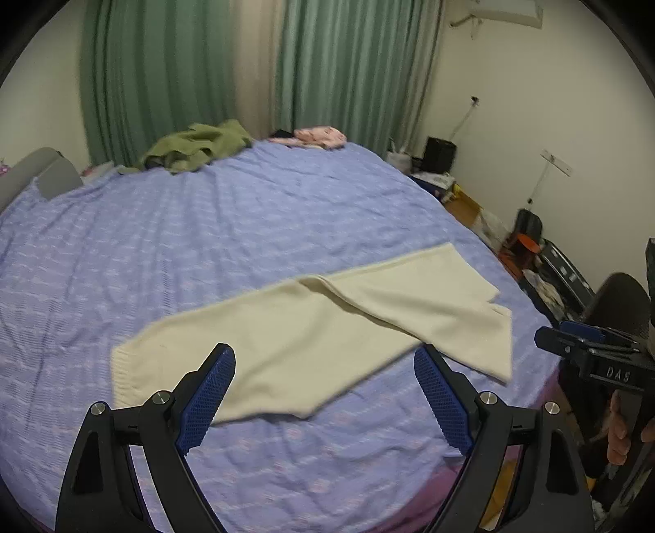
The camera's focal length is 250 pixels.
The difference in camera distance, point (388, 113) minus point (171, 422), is two hundred centimetres.
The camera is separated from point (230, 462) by thirty centimetres.
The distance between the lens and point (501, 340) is forty-eight centimetres.
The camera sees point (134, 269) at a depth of fifty-one centimetres.
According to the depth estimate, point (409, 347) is forty-five centimetres from the camera.
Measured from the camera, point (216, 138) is one hundred six centimetres away.
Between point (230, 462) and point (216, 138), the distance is one hundred thirty-two centimetres.
